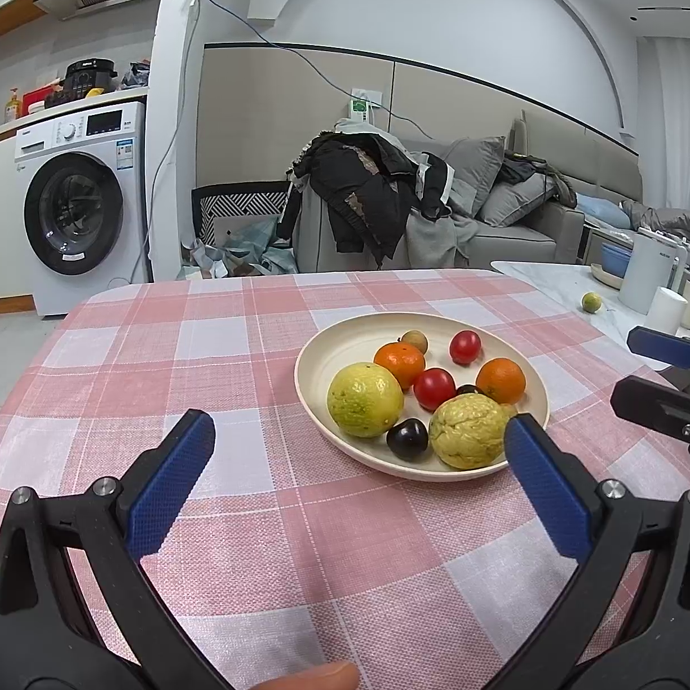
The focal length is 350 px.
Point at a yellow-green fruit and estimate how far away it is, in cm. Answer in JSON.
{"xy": [366, 400], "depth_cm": 19.9}
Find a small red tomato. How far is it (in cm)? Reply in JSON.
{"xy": [434, 387], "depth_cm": 23.9}
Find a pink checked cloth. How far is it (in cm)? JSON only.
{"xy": [297, 558], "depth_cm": 14.1}
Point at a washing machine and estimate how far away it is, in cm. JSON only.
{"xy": [80, 178], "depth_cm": 92.1}
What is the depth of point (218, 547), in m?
0.138
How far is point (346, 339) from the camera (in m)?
0.310
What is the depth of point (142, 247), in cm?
110.9
